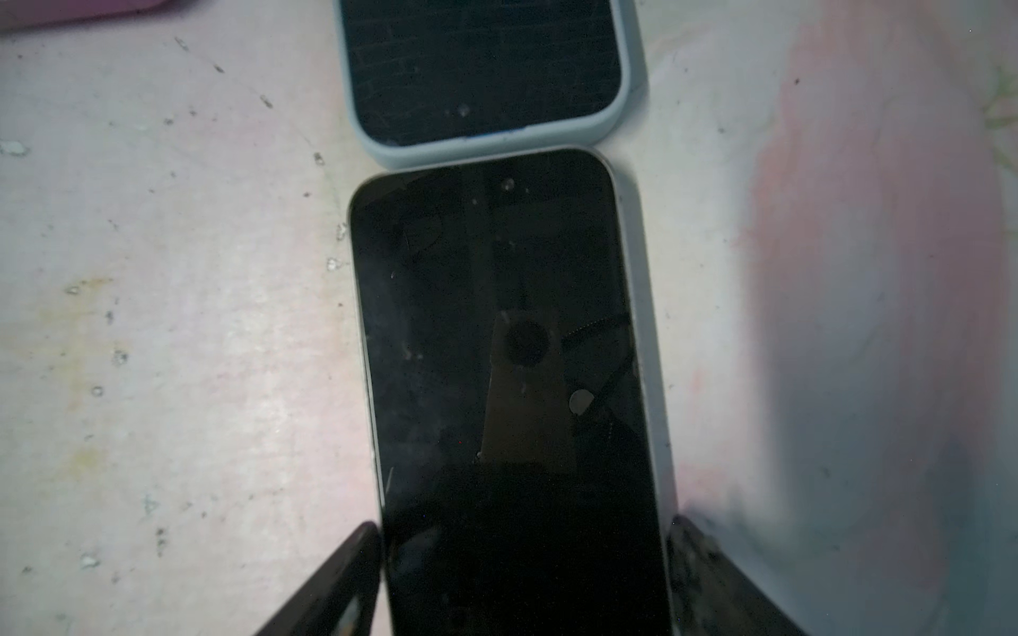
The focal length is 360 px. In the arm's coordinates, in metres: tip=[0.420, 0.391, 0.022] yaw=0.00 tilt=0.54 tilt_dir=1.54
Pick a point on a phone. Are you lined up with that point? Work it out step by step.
Phone: pixel (525, 546)
Spot straight below the gripper: (513, 537)
Offset right in the picture ≈ 0.003 m
Offset up in the picture ≈ -0.001 m
Picture right, in the arm's axes = (cos(yaw), sin(yaw)) = (cos(0.00), sin(0.00)) = (1.000, 0.000)
Picture up, in the arm's axes = (-sin(yaw), cos(yaw)) = (0.000, 1.000)
Move = offset right × picture right + offset up × picture up = 0.003 × (1.000, 0.000) + (-0.001) × (0.000, 1.000) = (0.003, -0.001) m
Target = tip + move = (0.420, 0.391) + (0.003, -0.001) = (0.423, 0.390) m
Length of the move = √(0.003² + (-0.001)²) = 0.003 m
Lined up (within 0.02 m)? 0.003 < 0.02, so yes
